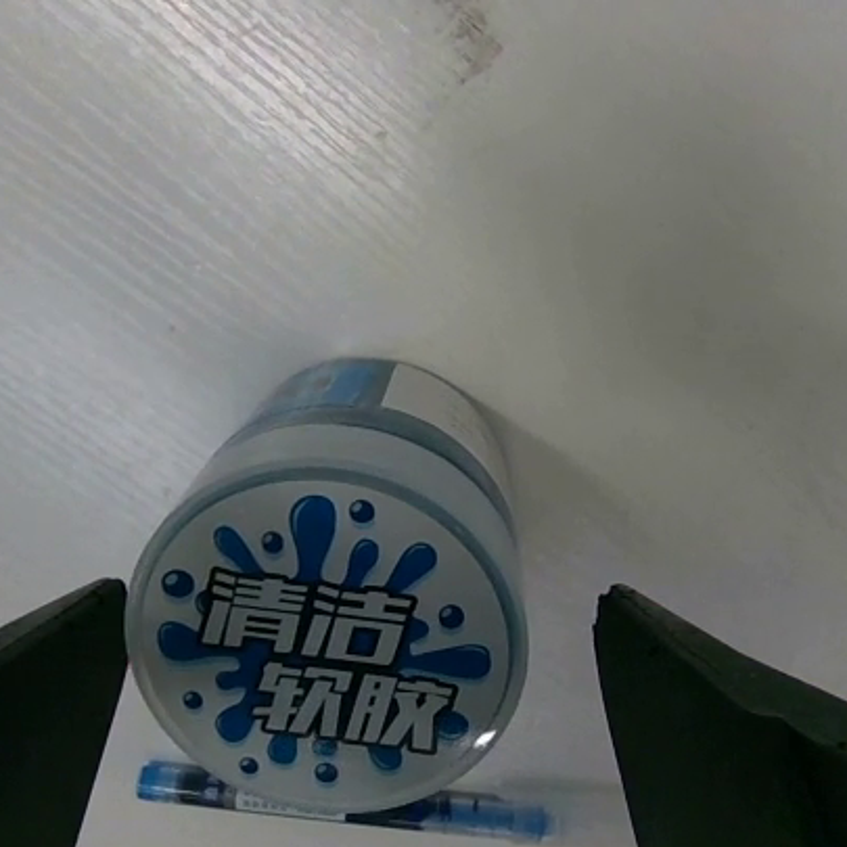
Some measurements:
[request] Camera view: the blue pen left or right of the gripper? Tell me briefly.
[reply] Left!
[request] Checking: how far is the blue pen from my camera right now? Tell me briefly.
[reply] Somewhere near 22.3 cm.
